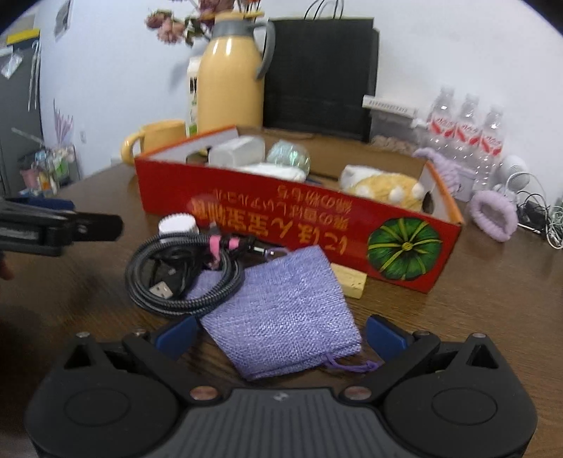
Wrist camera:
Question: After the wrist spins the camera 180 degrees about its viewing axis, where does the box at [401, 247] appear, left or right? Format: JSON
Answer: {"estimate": "left"}

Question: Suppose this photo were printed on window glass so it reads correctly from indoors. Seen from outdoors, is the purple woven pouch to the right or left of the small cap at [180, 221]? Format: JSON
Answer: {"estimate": "left"}

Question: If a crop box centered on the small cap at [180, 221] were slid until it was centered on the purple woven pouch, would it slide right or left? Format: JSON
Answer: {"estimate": "right"}

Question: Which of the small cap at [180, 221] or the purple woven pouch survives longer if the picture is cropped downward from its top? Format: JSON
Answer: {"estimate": "the purple woven pouch"}

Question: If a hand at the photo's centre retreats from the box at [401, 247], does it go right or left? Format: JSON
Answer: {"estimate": "left"}

